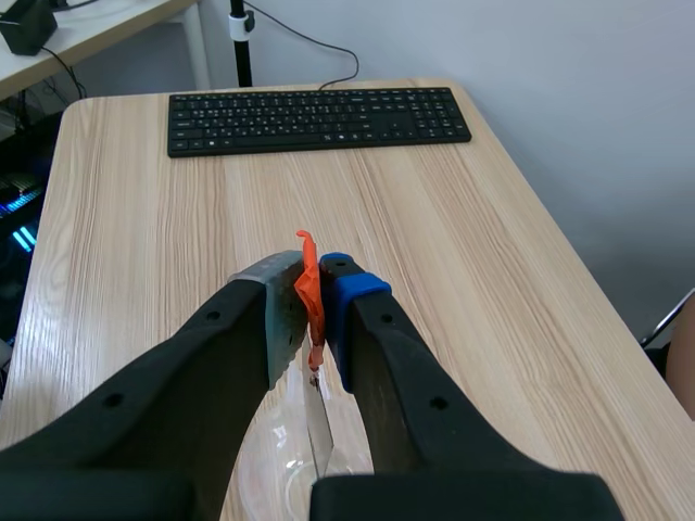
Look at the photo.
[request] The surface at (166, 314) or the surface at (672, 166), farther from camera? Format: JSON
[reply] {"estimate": "surface at (672, 166)"}
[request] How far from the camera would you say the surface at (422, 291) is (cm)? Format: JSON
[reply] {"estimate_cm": 45.6}
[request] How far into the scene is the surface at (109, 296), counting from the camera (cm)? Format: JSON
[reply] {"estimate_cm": 41.5}
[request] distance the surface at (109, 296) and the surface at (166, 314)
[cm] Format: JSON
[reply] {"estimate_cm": 6.2}
